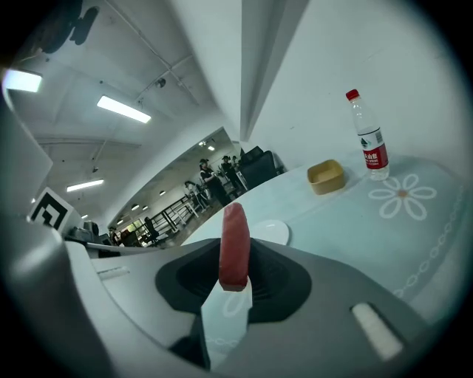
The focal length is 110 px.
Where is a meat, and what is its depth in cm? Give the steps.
Pixel: (234, 247)
Edge pixels: (220, 245), (250, 248)
Size in the image = √((250 - 220)² + (248 - 245)²) = 30 px
Physical size ≈ 2.4 cm
Depth = focal length · physical size / size in the image = 110 · 2.4 / 30 = 8.8 cm
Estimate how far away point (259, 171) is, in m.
1.358
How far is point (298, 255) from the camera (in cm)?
6.2
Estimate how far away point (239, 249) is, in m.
0.082
